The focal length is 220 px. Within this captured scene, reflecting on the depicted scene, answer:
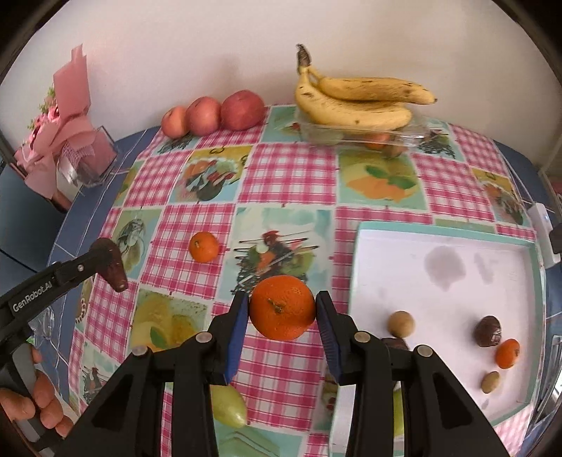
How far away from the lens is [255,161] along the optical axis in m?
0.302

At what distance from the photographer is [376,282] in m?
0.201

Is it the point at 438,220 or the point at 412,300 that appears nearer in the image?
the point at 412,300

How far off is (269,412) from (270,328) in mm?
135

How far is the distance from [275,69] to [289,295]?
0.403 meters

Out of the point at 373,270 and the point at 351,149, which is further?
the point at 351,149

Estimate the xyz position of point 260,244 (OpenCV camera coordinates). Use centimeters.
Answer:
(-2.3, 0.3, 24.6)

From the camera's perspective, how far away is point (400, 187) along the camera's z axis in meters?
0.242

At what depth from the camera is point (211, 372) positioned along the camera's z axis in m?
0.060

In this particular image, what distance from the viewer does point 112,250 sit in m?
0.149

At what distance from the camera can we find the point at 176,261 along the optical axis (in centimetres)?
25.6

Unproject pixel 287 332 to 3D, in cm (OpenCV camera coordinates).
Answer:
(0.4, 4.9, 10.8)

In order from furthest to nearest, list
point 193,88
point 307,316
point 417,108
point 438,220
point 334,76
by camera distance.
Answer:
point 193,88 > point 334,76 > point 417,108 > point 438,220 > point 307,316

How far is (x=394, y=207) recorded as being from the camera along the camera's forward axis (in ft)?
0.753

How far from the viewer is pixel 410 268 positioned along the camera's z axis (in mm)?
198

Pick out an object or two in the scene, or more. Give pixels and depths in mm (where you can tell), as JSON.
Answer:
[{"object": "pink-wrapped bouquet", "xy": [67, 123]}, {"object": "pale round fruit", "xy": [401, 323], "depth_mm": 159}, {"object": "small orange", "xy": [508, 353]}, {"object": "greenish pear", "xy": [228, 404], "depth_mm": 148}, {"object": "white tray", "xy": [439, 281], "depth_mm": 185}, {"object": "clear plastic box", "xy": [415, 135]}]

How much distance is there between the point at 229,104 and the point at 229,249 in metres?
0.254

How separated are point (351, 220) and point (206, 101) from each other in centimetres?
32.9
